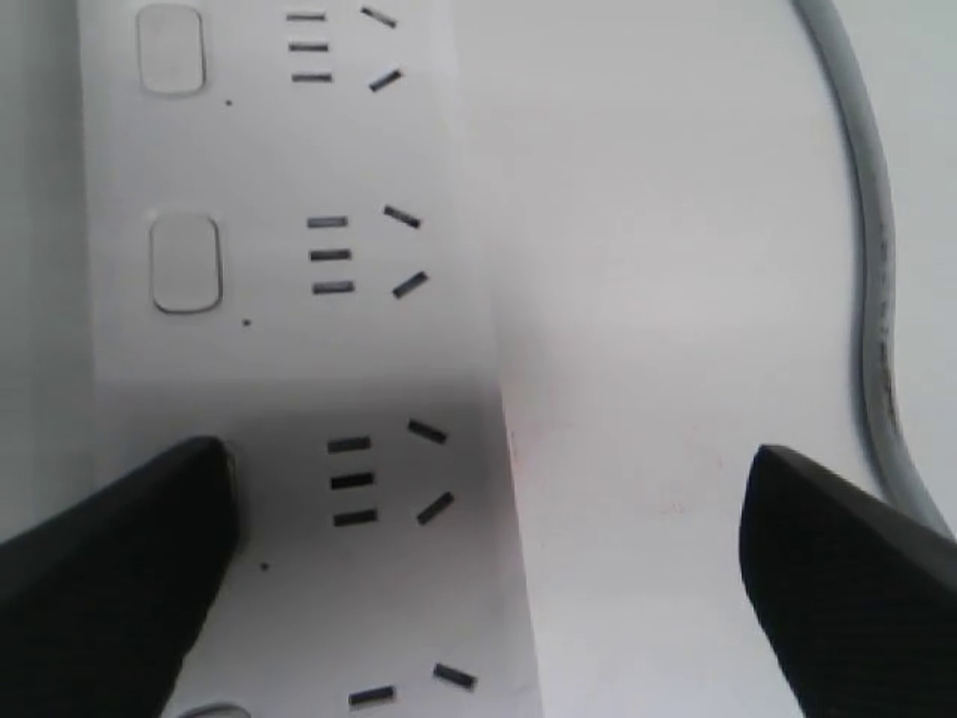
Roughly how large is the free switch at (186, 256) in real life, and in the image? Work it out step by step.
Actual size ~ 1.7 cm
Edges: (186, 214), (186, 313)
Apparent size = 313 - 214 = 99 px
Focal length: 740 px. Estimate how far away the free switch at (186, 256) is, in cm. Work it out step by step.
Distance = focal length * actual size / apparent size = 740 * 1.7 / 99 = 12.7 cm
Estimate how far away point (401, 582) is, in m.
0.122
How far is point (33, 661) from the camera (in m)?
0.071
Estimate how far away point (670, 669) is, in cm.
16.3
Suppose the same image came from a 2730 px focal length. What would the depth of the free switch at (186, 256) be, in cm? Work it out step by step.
Distance = focal length * actual size / apparent size = 2730 * 1.7 / 99 = 46.9 cm
